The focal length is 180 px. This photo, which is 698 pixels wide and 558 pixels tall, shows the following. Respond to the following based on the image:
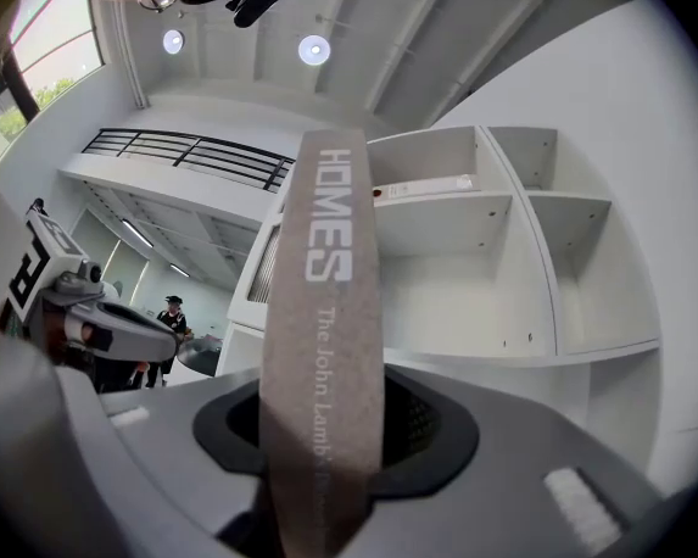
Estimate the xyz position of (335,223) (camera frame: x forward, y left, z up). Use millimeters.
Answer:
(88, 6, 27)

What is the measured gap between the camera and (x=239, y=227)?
2.34m

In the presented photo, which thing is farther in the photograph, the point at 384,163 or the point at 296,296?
the point at 384,163

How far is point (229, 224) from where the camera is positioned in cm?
231.9

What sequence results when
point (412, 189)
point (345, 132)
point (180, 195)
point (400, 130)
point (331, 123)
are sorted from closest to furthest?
point (345, 132)
point (412, 189)
point (180, 195)
point (331, 123)
point (400, 130)

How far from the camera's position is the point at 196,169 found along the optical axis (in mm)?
2010

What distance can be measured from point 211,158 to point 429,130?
3181 millimetres

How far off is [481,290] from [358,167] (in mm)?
529

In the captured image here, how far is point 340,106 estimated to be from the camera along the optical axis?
307.7 cm

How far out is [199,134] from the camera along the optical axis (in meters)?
2.02

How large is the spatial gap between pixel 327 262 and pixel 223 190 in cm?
256.4

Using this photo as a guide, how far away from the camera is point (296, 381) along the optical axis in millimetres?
62

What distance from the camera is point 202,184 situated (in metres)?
1.75

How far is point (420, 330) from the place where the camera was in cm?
49.8

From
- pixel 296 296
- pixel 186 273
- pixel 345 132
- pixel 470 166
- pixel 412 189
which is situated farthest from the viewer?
pixel 186 273

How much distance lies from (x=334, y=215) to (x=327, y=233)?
12 millimetres

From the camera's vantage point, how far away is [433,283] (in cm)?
53.2

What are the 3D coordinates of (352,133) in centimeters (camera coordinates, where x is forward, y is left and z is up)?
(11.1, -0.4, 10.4)

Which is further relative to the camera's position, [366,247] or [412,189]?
[412,189]

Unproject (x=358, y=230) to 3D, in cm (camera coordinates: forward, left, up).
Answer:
(8.7, -0.5, 2.3)

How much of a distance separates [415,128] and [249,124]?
357.9 centimetres

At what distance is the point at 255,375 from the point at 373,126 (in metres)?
4.71

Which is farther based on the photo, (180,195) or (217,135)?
(217,135)
